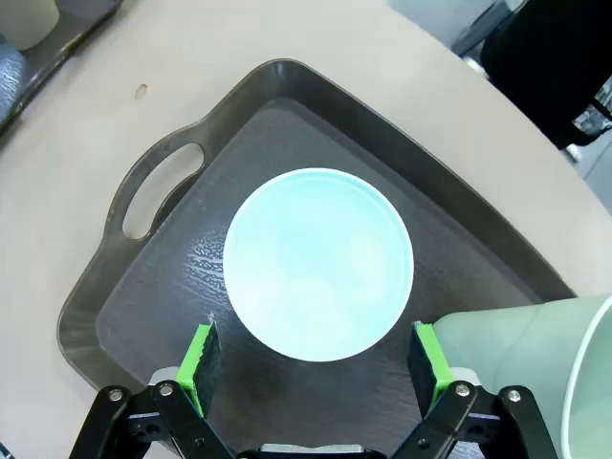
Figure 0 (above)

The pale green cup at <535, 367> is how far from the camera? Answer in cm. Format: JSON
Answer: {"result_cm": 12.1}
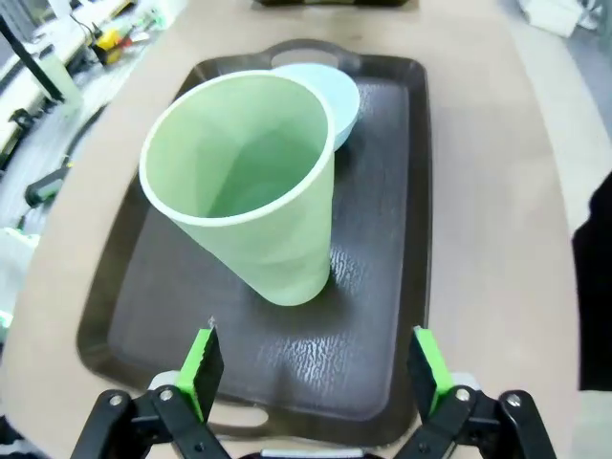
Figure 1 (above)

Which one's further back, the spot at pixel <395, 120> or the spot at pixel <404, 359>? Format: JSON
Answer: {"result": "spot at pixel <395, 120>"}
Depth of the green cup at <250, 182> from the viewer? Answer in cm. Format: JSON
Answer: {"result_cm": 22.4}
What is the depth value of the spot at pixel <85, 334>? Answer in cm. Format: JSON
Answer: {"result_cm": 25.6}
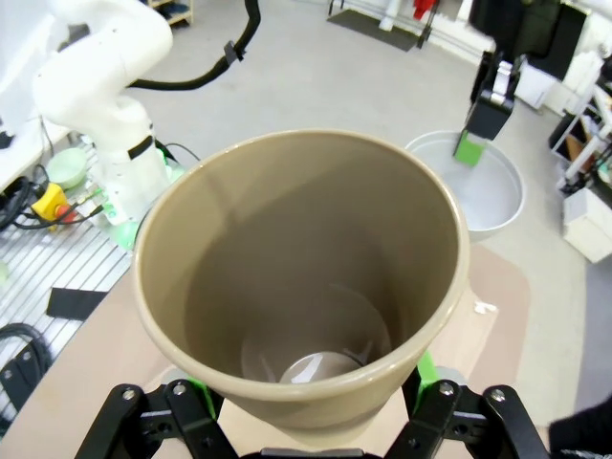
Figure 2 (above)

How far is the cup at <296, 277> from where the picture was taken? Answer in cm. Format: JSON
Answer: {"result_cm": 15.6}
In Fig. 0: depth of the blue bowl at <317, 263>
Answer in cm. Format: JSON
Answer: {"result_cm": 19.9}
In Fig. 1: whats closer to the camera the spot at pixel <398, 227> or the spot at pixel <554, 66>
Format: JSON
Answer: {"result": "spot at pixel <398, 227>"}
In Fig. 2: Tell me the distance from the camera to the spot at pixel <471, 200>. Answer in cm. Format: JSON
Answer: {"result_cm": 30.0}
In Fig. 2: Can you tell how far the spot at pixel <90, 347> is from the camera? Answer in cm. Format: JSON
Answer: {"result_cm": 38.9}
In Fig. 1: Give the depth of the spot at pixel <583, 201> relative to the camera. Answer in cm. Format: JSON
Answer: {"result_cm": 119.3}
